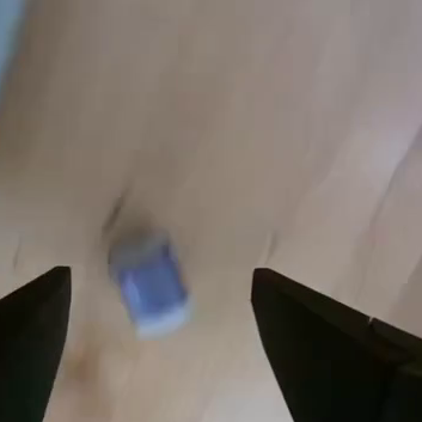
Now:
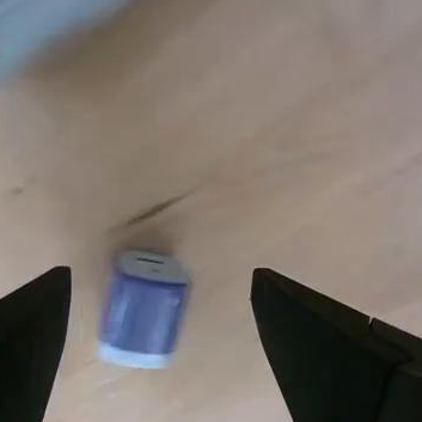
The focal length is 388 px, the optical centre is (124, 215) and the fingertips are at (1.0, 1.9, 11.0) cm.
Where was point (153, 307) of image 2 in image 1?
[154, 273]
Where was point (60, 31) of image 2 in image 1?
out of view
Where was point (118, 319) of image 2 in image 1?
[137, 301]
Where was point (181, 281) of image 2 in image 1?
[163, 243]
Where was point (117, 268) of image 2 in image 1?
[115, 263]
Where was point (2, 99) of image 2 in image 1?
out of view
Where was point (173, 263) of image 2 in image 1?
[154, 234]
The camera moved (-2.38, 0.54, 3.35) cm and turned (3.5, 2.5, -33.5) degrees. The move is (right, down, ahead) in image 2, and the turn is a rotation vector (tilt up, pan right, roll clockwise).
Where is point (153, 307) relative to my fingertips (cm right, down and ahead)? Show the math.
Match in image 1: (154, 273)
Lens distortion: small
Corrected for the turn = (154, 273) rotated by (-3.5, -2.5, 33.5) degrees = (94, 298)
Parallax in x = 94 - 153 = -59 px
Pixels from centre = 94 - 124 = -30 px
Depth = (focal length * move right - pixels from centre * move ahead) / parallax = (388 * (-2.38) - (-30) * 3.35) / (-59) = (-923.44 - (-100.5)) / (-59) = -822.94 / (-59) = 13.9 cm
Right of the camera = (x - centre x) * depth / focal length = (153 - 124) * 13.9 / 388 = 1.0 cm
Down from the camera = (y - centre y) * depth / focal length = (307 - 215) * 13.9 / 388 = 3.3 cm
From the fingertips = (right, down, depth) - fingertips = (1.0, 3.3, 13.9) - (1.0, 1.9, 11.0) = (0.0, 1.4, 2.9) cm
Between the fingers? no
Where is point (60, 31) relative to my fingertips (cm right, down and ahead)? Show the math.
Match in image 1: out of view, so can't triangulate
Estimated depth: about 13.0 cm
Right of the camera = (x - centre x) * depth / focal length = (60 - 124) * 13.0 / 388 = -2.1 cm
Down from the camera = (y - centre y) * depth / focal length = (31 - 215) * 13.0 / 388 = -6.2 cm
From the fingertips = (right, down, depth) - fingertips = (-2.1, -6.2, 13.0) - (1.0, 1.9, 11.0) = (-3.1, -8.1, 2.0) cm
Between the fingers? no
